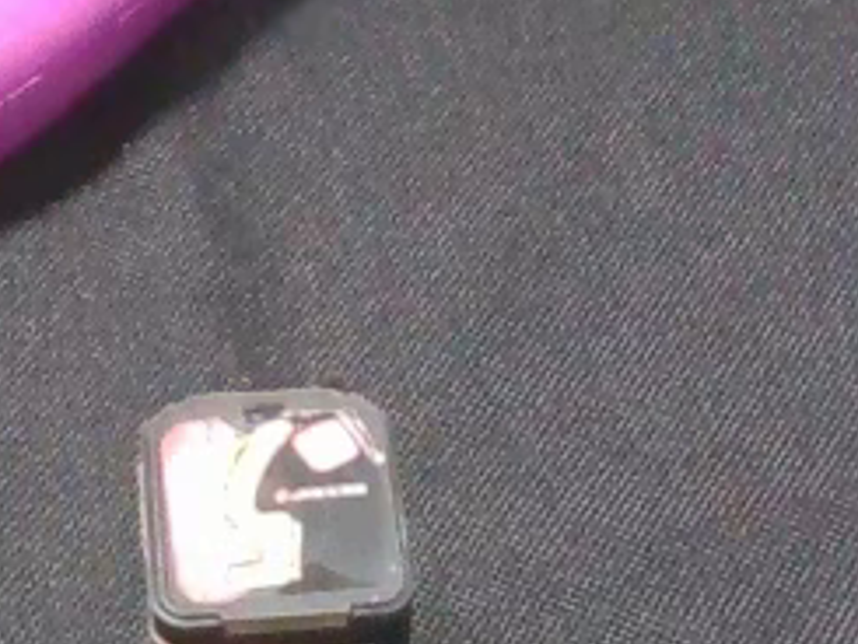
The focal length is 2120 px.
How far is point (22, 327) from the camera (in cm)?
46.1
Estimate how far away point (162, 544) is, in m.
0.339
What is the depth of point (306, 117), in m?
0.495
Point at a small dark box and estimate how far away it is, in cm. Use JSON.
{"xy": [281, 614], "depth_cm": 33.3}
